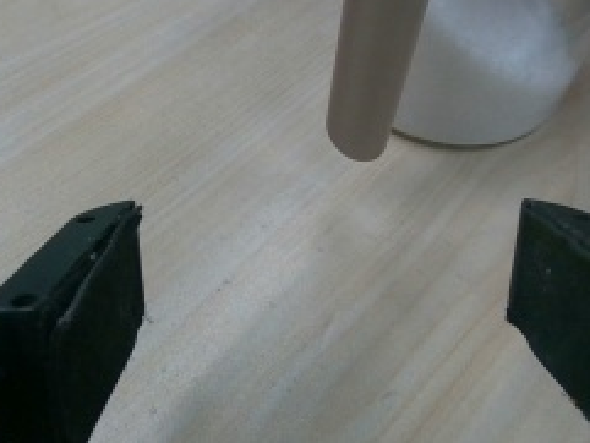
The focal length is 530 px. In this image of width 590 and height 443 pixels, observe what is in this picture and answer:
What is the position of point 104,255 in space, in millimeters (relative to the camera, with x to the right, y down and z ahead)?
(-29, 5, 81)

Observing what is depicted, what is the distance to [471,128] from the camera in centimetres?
16.7

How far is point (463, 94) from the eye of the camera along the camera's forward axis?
0.157 meters

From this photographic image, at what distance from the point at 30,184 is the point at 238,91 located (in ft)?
0.248

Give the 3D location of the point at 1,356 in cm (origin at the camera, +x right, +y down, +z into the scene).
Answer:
(-3.6, 1.6, 6.5)

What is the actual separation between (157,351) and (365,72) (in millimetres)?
85

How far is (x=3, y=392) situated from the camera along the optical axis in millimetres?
66

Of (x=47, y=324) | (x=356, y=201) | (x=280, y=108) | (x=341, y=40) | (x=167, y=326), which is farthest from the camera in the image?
(x=280, y=108)

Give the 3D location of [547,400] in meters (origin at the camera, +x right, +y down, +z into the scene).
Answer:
(0.061, 0.044, 0.132)

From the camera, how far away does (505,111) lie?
0.537ft

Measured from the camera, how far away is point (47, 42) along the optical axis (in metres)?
0.200

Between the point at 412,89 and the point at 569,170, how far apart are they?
0.196 ft

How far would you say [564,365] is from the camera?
8.5cm

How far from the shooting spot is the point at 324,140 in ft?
0.579

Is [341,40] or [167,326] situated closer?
[341,40]

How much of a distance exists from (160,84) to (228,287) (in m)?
0.085

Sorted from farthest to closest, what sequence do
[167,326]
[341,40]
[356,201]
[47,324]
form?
[356,201] > [167,326] > [341,40] > [47,324]

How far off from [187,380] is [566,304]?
88 millimetres

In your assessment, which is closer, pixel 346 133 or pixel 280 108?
pixel 346 133

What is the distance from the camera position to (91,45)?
7.87 inches

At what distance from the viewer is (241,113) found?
18.2cm

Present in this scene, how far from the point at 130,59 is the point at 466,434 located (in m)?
0.165
